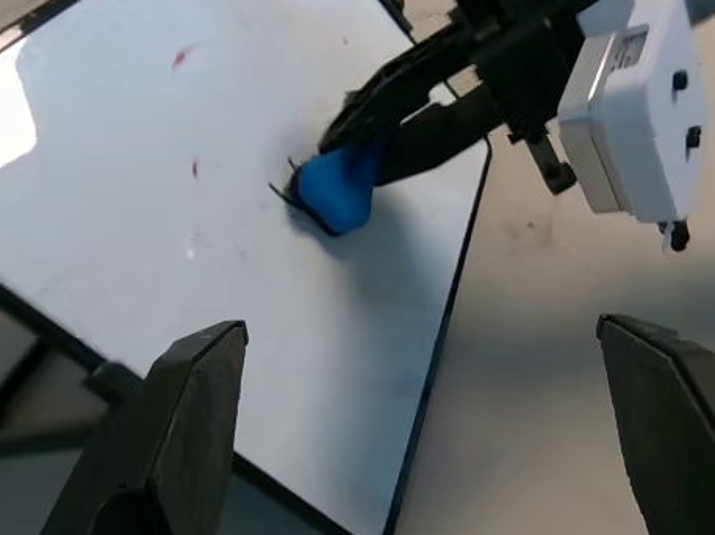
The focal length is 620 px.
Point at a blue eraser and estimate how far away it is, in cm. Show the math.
Pixel: (334, 183)
Edge pixels: (332, 152), (357, 227)
Apparent size = sqrt((357 - 332)^2 + (227 - 152)^2) = 79 px
True size: about 3.2 cm
Distance from the camera = focal length * true size / apparent size = 620 * 3.2 / 79 = 25.1 cm
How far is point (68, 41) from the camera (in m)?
0.193
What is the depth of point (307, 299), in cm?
23.6
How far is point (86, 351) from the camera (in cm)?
16.7
